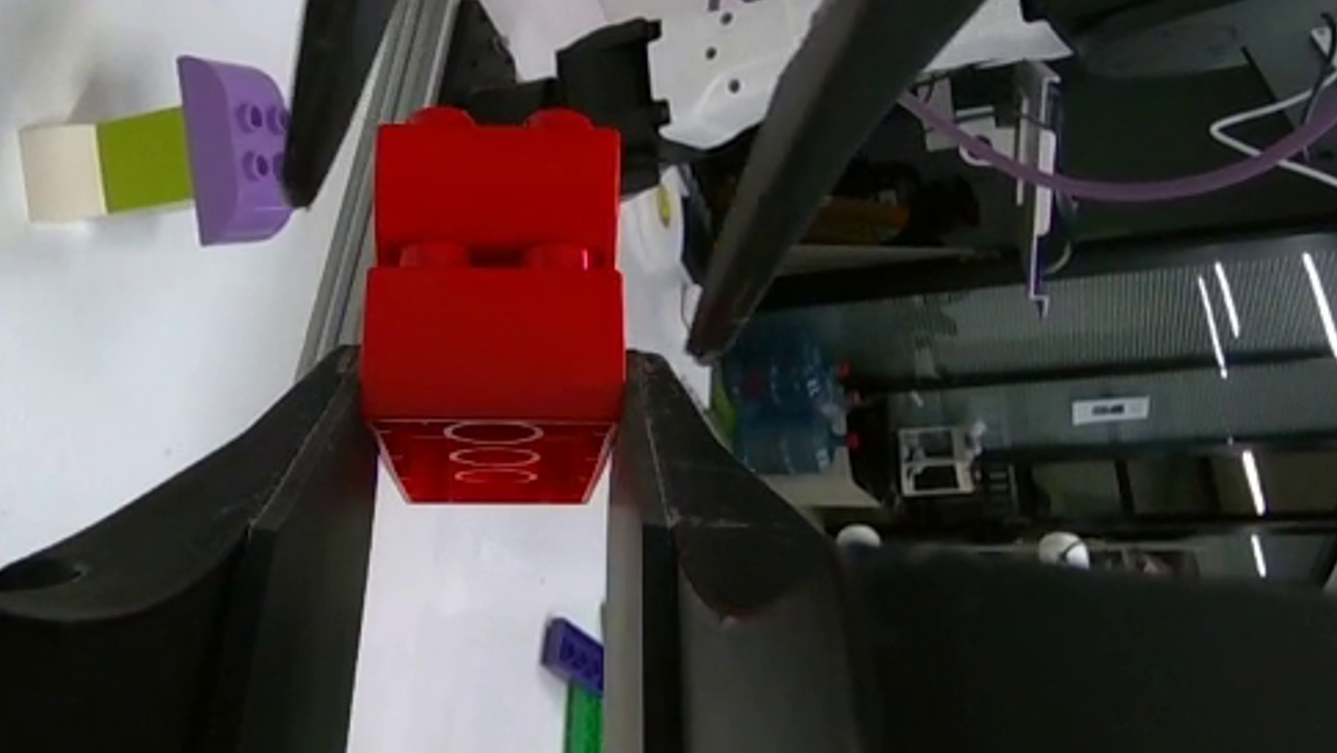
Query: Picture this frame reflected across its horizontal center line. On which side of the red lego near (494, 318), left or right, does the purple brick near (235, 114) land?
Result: left
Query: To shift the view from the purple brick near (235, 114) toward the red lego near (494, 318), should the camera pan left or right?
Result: right
